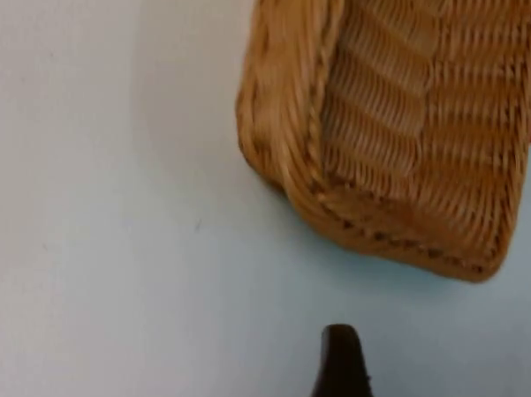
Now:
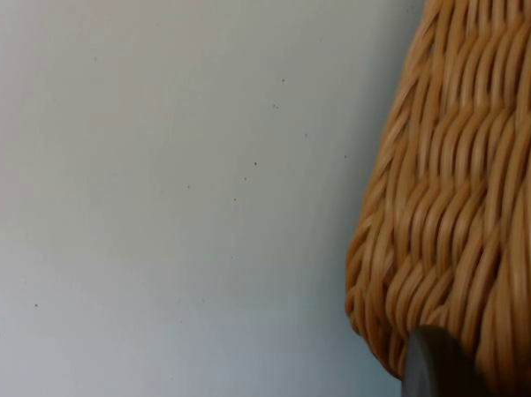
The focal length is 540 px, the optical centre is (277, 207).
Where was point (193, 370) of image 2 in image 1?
[207, 141]
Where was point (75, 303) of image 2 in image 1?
[87, 64]
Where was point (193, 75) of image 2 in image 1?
out of view
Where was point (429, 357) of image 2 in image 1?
on the gripper
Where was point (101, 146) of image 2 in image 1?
out of view
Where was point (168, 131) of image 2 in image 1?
out of view
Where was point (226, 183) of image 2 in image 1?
out of view
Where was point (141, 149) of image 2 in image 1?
out of view
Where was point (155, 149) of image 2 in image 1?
out of view
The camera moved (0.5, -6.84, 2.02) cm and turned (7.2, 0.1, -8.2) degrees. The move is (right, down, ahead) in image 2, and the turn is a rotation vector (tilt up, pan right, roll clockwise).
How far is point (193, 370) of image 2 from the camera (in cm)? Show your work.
In image 1: (207, 141)
Lens distortion: small
Corrected for the turn = (207, 141) rotated by (-7.2, -0.1, 8.2) degrees = (212, 200)
Disparity in y = 200 − 370 = -170 px
Pixels from centre = 200 − 207 = -7 px
Depth = (focal length × move down − pixels from centre × move ahead) ÷ disparity = (540 × (-6.84) − (-7) × 2.02) ÷ (-170) = (-3693.6 − (-14.14)) ÷ (-170) = -3679.46 ÷ (-170) = 21.6 cm
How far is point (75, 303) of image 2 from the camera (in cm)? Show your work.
In image 1: (87, 64)
Lens distortion: small
Corrected for the turn = (87, 64) rotated by (-7.2, -0.1, 8.2) degrees = (108, 110)
Disparity in y = 110 − 303 = -193 px
Pixels from centre = 110 − 207 = -97 px
Depth = (focal length × move down − pixels from centre × move ahead) ÷ disparity = (540 × (-6.84) − (-97) × 2.02) ÷ (-193) = (-3693.6 − (-195.94)) ÷ (-193) = -3497.66 ÷ (-193) = 18.1 cm
